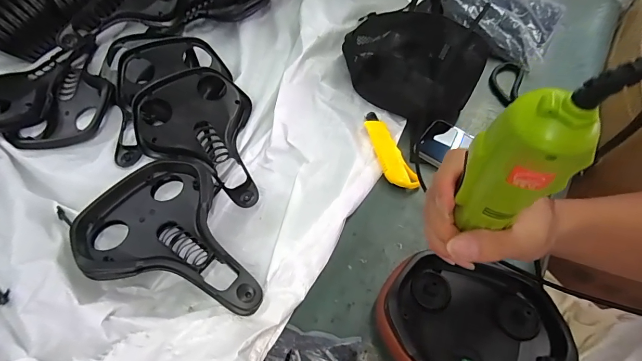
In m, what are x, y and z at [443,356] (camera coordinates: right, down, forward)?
(0.125, 0.179, 0.360)

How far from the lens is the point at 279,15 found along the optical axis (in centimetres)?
67.3

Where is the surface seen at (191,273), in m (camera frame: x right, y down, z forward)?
(-0.150, 0.108, 0.408)

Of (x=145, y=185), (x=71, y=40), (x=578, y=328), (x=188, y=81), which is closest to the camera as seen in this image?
(x=578, y=328)

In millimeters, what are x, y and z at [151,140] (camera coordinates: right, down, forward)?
(-245, -58, 511)

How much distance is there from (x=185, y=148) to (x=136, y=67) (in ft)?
0.636

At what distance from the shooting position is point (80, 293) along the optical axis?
0.394m

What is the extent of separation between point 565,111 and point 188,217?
1.372ft

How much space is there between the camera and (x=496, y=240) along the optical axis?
0.248 metres

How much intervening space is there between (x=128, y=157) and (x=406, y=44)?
45.8 centimetres

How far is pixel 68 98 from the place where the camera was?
594mm

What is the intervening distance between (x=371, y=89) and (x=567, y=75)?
0.364m

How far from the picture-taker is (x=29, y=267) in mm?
409

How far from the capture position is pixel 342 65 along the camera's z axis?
24.83 inches

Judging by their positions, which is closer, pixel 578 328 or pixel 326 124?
pixel 578 328

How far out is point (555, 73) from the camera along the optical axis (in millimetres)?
628

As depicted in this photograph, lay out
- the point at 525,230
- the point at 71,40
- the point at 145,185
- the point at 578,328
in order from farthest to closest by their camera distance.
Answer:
the point at 71,40, the point at 145,185, the point at 578,328, the point at 525,230

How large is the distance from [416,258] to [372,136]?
21.8 cm

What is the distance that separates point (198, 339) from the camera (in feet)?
1.202

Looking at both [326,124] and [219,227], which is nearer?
[219,227]

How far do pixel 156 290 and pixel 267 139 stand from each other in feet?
0.850

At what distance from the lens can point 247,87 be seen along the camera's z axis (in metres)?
0.589
